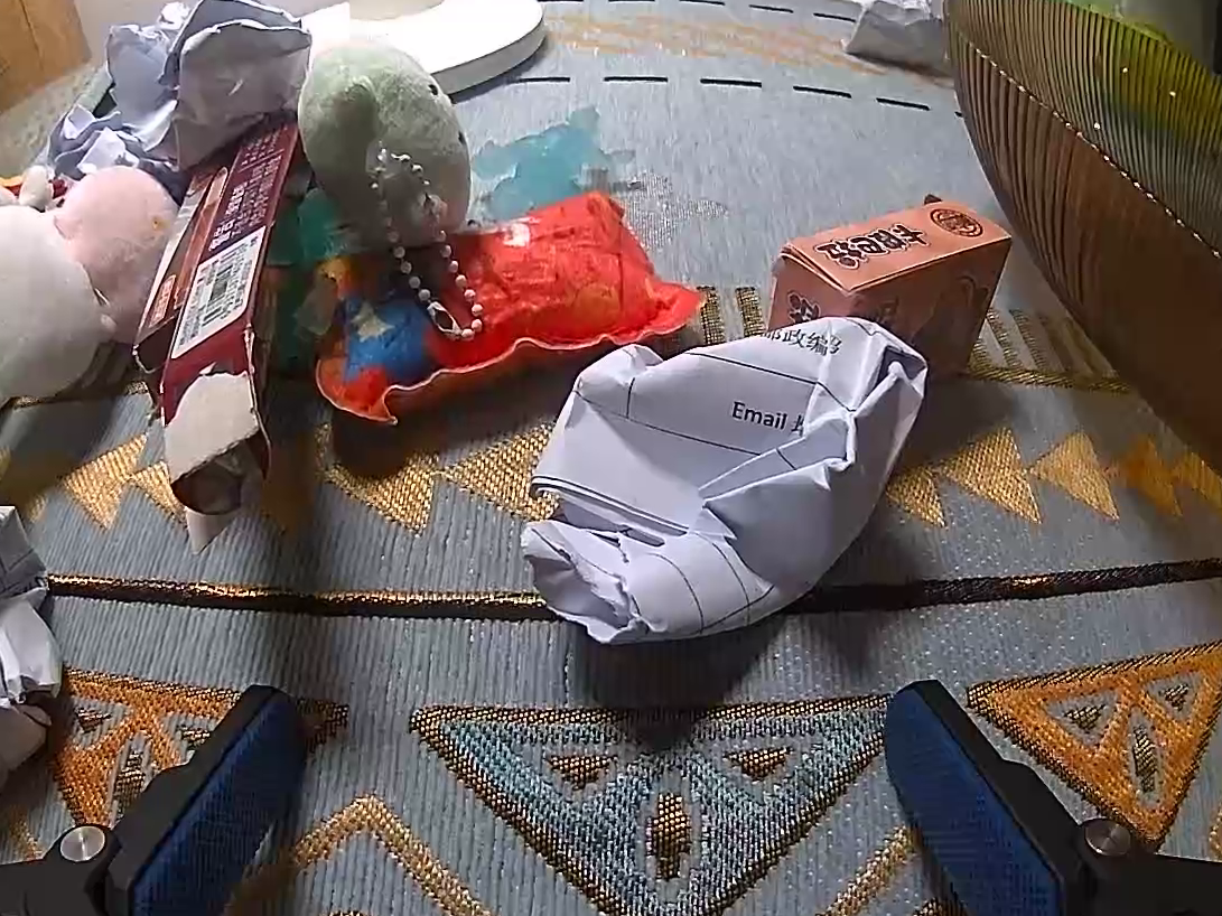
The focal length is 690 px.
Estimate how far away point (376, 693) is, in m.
0.114
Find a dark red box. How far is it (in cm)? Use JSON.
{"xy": [224, 295], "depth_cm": 9.7}
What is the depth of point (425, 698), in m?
0.114
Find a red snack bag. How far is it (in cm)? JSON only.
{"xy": [538, 306], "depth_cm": 14.0}
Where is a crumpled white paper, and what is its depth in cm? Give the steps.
Location: (728, 485)
Edge pixels: (552, 508), (898, 457)
Size in the image = sqrt((898 - 552)^2 + (508 - 457)^2) = 350 px
Actual size: about 5.9 cm
Distance from the camera = focal length * actual size / size in the image = 690 * 5.9 / 350 = 11.6 cm
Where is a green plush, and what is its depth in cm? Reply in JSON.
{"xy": [381, 149], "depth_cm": 11.7}
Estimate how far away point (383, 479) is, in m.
0.140
